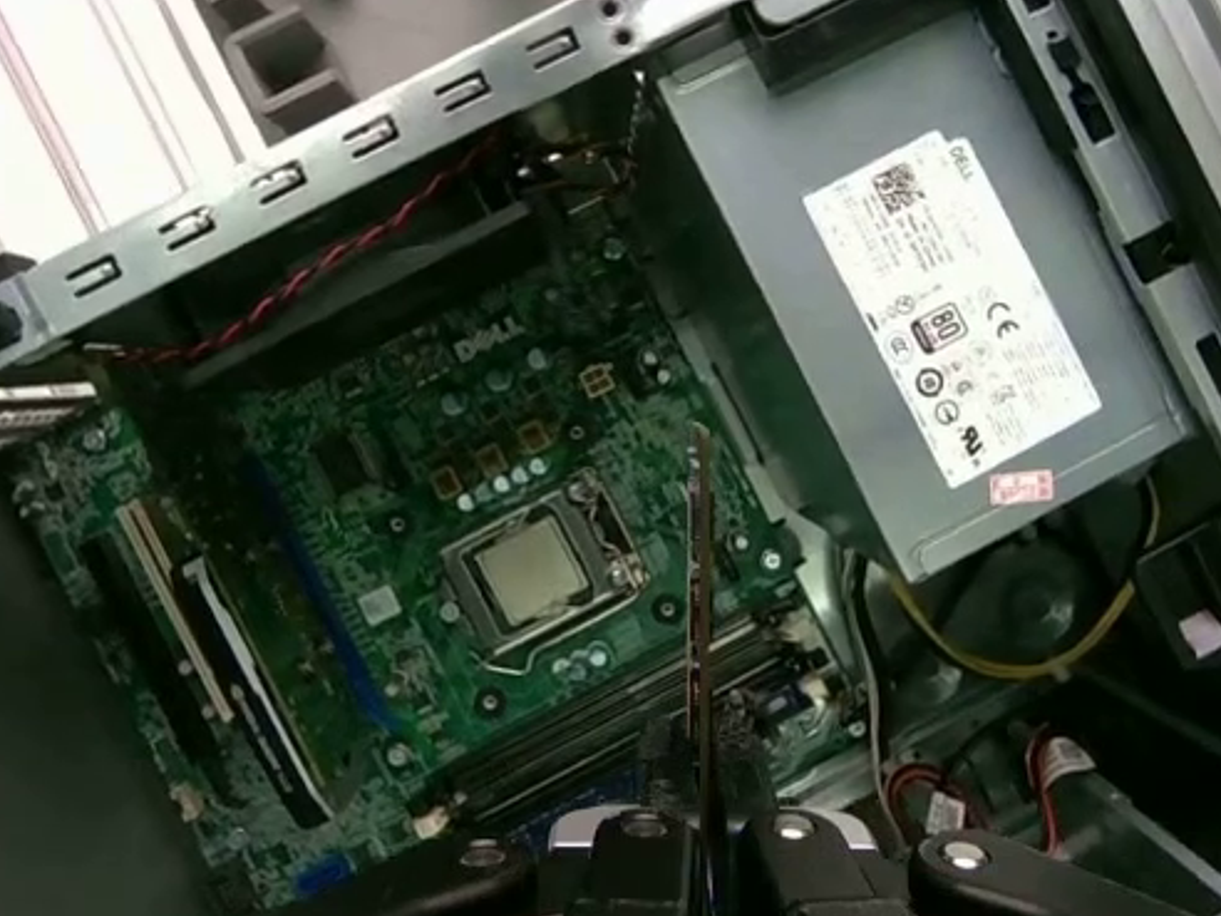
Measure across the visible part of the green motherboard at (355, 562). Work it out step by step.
Actual span ≈ 24.3 cm
Endpoints: (118, 680), (706, 390)
Apparent span = √((706 − 118)² + (680 − 390)²) = 656 px
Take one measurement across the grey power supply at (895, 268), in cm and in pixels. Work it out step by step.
Actual span ≈ 11.6 cm
Endpoints: (809, 84), (1016, 525)
Apparent span = √((1016 − 809)² + (525 − 84)²) = 487 px
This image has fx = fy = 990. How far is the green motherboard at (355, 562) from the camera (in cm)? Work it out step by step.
Distance = focal length × actual span / apparent span = 990 × 24.3 / 656 = 36.7 cm
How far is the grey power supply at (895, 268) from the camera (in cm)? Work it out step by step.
Distance = focal length × actual span / apparent span = 990 × 11.6 / 487 = 23.6 cm
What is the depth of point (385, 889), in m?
0.10
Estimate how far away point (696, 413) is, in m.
0.37
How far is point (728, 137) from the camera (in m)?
0.23
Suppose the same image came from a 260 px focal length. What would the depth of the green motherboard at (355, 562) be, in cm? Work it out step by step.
Distance = focal length × actual span / apparent span = 260 × 24.3 / 656 = 9.6 cm
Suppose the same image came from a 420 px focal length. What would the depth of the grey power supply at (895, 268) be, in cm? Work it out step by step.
Distance = focal length × actual span / apparent span = 420 × 11.6 / 487 = 10.0 cm
